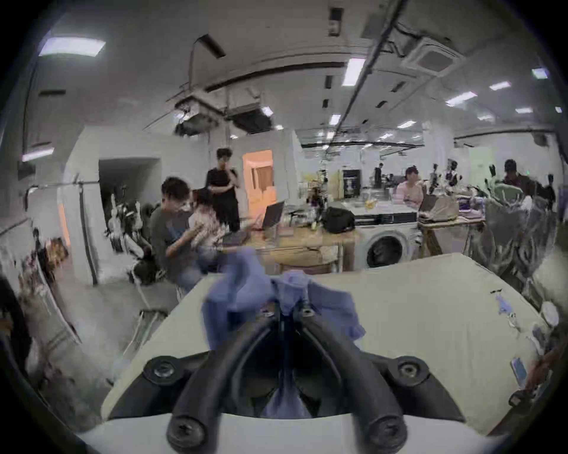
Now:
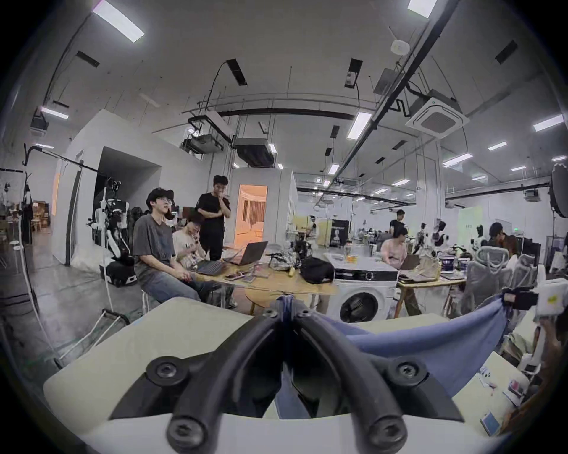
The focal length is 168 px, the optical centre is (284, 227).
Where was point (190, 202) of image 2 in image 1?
[197, 183]
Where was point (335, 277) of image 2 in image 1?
[356, 225]
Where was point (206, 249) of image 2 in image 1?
[225, 223]
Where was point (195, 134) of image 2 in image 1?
[186, 117]
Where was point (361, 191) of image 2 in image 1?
[367, 138]
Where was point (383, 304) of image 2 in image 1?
[407, 246]
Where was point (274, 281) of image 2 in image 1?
[299, 238]
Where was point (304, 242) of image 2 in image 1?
[319, 196]
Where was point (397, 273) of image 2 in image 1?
[416, 214]
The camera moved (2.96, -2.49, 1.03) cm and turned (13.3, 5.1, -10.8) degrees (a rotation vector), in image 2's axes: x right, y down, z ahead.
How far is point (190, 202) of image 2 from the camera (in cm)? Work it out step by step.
Same point in image 1: (197, 183)
Lens distortion: too large to triangulate
Depth ≈ 501.8 cm
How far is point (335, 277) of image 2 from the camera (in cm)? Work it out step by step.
Same point in image 1: (356, 225)
Lens distortion: small
Without the rotation = (356, 225) rotated by (-13.3, -5.1, 10.8) degrees = (336, 276)
Disparity in x = 336 - 335 = 1 px, too small to triangulate
Depth ≈ 122.7 cm
